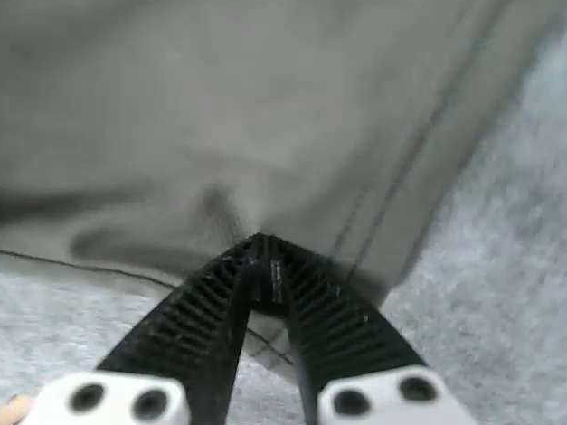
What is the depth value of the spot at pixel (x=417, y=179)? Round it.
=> I'd say 5 inches.
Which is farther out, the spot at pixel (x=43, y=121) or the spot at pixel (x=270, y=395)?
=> The spot at pixel (x=270, y=395), I'd say.
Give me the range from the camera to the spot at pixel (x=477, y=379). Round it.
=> About 7 inches.
